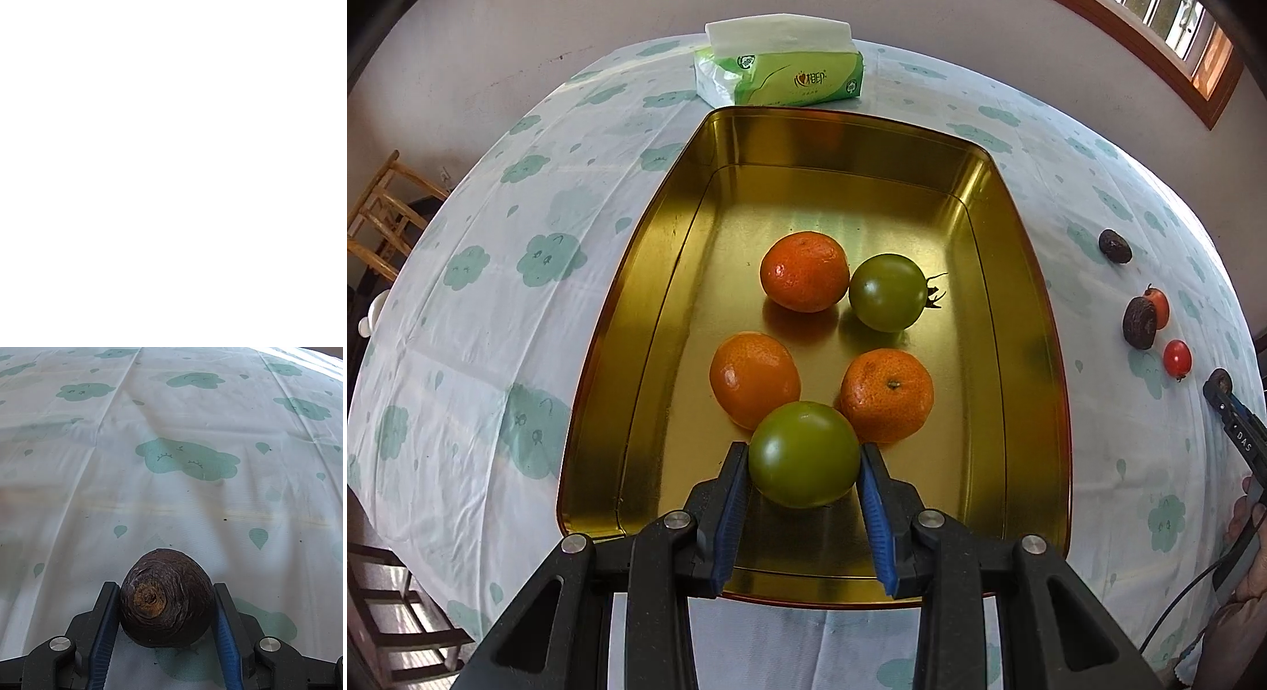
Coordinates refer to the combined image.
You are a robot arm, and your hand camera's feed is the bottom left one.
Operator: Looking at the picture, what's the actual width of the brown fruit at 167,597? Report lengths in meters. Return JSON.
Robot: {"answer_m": 0.04}
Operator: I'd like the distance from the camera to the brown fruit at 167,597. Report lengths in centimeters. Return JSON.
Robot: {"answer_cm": 10}
